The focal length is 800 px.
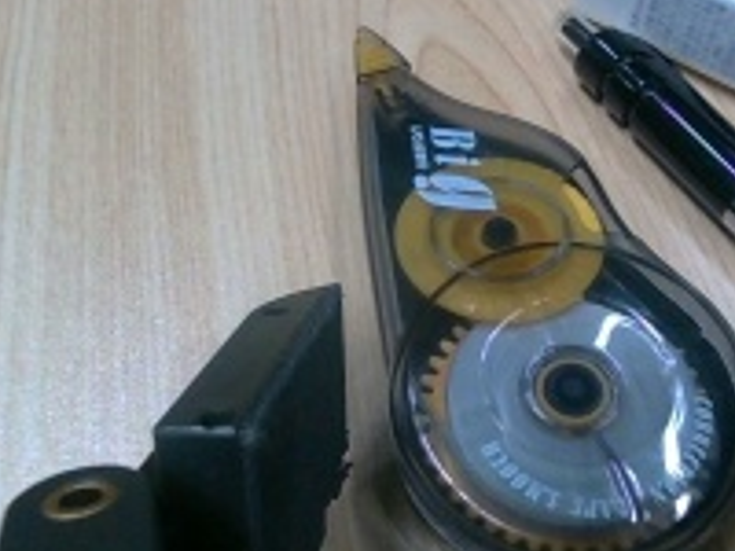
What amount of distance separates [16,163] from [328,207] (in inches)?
2.16

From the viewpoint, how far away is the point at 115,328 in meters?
0.128

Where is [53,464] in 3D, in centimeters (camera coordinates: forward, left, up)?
(11.6, 4.3, -2.6)

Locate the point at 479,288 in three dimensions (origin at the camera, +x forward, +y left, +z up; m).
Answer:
(0.112, -0.016, -0.002)

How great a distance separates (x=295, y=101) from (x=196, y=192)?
0.027 meters

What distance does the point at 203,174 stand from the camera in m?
0.144

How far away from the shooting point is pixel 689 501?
93 mm

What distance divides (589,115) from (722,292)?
0.143ft

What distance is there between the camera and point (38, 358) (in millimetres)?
126

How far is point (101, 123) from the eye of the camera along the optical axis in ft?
0.500

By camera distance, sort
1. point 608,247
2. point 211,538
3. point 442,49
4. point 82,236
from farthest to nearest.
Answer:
point 442,49 > point 82,236 > point 608,247 > point 211,538

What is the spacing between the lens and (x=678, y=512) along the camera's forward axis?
3.65 inches

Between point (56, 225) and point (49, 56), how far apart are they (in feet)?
0.137

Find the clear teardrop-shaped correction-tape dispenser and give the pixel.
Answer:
(545,369)

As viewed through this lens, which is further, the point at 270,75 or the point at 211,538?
the point at 270,75

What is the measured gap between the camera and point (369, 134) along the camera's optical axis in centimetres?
13.2

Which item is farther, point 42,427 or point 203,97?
point 203,97

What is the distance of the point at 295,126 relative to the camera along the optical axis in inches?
5.89
